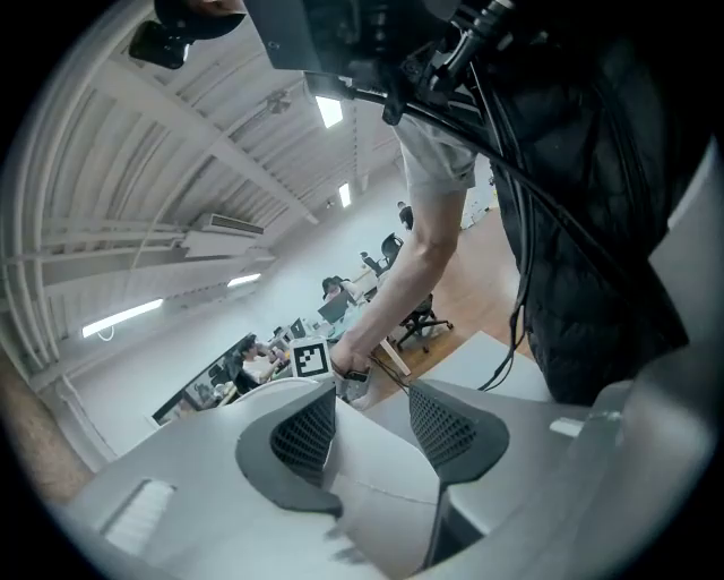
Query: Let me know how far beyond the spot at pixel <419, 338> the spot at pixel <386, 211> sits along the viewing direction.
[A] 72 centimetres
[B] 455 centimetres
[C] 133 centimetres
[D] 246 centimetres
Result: [D]
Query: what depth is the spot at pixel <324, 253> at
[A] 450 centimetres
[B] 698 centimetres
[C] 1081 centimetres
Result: [A]
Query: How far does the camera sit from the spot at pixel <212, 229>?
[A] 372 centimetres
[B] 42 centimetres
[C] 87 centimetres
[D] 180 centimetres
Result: [D]
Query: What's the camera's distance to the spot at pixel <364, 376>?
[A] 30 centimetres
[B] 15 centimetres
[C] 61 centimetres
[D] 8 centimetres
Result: [A]
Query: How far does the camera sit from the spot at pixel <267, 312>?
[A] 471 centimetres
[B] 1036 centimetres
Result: [A]
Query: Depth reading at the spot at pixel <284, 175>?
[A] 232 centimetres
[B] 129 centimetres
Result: [A]
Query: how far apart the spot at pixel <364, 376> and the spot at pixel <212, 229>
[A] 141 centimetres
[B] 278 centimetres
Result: [B]
